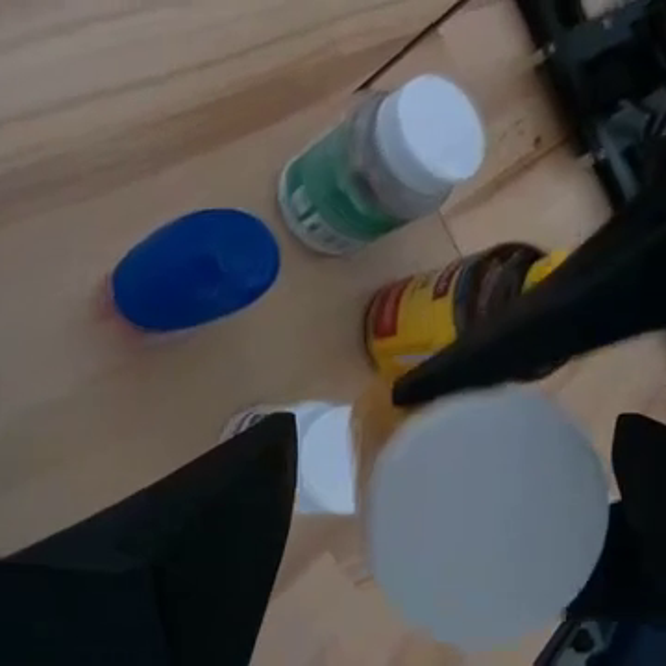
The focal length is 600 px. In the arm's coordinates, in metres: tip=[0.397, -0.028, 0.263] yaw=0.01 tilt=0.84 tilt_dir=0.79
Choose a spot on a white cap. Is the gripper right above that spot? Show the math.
White cap: pixel (487, 518)
Going straight down, the gripper lands at: (462, 443)
Error right in the picture ≈ 0.001 m
Error up in the picture ≈ -0.013 m
Picture right, in the arm's axes = (cos(yaw), sin(yaw)) = (cos(0.01), sin(0.01)) = (1.000, 0.010)
Picture up, in the arm's axes = (-sin(yaw), cos(yaw)) = (-0.010, 1.000)
Move = error right × picture right + error up × picture up = 0.001 × (1.000, 0.010) + (-0.013) × (-0.010, 1.000) = (0.001, -0.013) m
Target = tip + move = (0.397, -0.028) + (0.001, -0.013) = (0.398, -0.041) m
Distance to move = √(0.001² + (-0.013)²) = 0.013 m
Lined up (within 0.02 m)? 0.013 < 0.02, so yes
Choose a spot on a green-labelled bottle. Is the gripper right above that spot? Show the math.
Green-labelled bottle: pixel (387, 156)
Going straight down, the gripper lands at: (462, 443)
Error right in the picture ≈ 0.064 m (measured parallel to the ground, though from here the point appears left of the landing spot)
Error up in the picture ≈ 0.127 m
Picture right, in the arm's axes = (cos(yaw), sin(yaw)) = (cos(0.01), sin(0.01)) = (1.000, 0.010)
Picture up, in the arm's axes = (-sin(yaw), cos(yaw)) = (-0.010, 1.000)
Move = error right × picture right + error up × picture up = 0.064 × (1.000, 0.010) + 0.127 × (-0.010, 1.000) = (0.063, 0.128) m
Target = tip + move = (0.397, -0.028) + (0.063, 0.128) = (0.460, 0.100) m
Distance to move = √(0.063² + 0.128²) = 0.143 m
Lined up (within 0.02 m)? 0.143 ≥ 0.02, so no
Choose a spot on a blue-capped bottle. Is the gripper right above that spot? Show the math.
Blue-capped bottle: pixel (195, 269)
Going straight down, the gripper lands at: (462, 443)
Error right in the picture ≈ -0.010 m
Error up in the picture ≈ 0.065 m
Picture right, in the arm's axes = (cos(yaw), sin(yaw)) = (cos(0.01), sin(0.01)) = (1.000, 0.010)
Picture up, in the arm's axes = (-sin(yaw), cos(yaw)) = (-0.010, 1.000)
Move = error right × picture right + error up × picture up = -0.010 × (1.000, 0.010) + 0.065 × (-0.010, 1.000) = (-0.011, 0.065) m
Target = tip + move = (0.397, -0.028) + (-0.011, 0.065) = (0.386, 0.037) m
Distance to move = √((-0.011)² + 0.065²) = 0.066 m
Lined up (within 0.02 m)? 0.066 ≥ 0.02, so no
